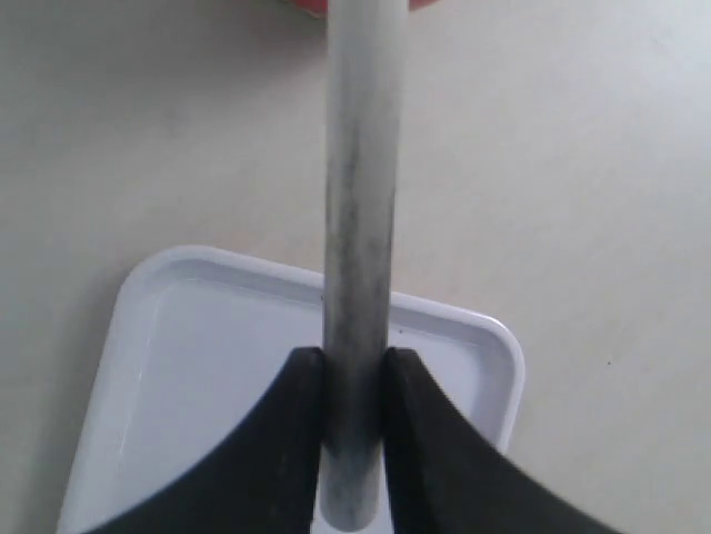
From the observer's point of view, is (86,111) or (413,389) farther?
(86,111)

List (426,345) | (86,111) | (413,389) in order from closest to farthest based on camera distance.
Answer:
1. (413,389)
2. (86,111)
3. (426,345)

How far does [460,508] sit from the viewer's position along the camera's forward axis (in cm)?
6.3

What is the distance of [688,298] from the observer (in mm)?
310

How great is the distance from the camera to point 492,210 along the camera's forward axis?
287 mm

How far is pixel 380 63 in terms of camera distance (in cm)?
9.0

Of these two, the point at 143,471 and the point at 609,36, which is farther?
the point at 609,36

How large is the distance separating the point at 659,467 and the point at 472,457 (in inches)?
11.71

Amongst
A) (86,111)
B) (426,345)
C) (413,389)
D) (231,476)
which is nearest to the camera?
(231,476)

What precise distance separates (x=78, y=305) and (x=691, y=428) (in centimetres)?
33.2

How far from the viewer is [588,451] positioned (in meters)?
0.302

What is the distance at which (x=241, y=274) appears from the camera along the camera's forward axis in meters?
0.256

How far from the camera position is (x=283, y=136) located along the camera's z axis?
0.265m

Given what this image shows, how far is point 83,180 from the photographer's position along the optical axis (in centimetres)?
24.8

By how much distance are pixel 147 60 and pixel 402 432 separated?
22.3 centimetres

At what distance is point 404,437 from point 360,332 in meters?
0.023

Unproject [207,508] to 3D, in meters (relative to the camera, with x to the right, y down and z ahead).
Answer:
(-0.016, 0.030, 0.062)

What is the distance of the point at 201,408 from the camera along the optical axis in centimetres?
26.0

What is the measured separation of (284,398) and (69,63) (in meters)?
0.219

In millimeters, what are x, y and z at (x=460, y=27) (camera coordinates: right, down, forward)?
(55, -110, 281)

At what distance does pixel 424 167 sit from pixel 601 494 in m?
0.205

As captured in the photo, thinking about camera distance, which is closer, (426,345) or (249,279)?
(249,279)

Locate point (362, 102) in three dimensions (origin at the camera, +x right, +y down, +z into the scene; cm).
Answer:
(0.2, -2.3, 9.2)
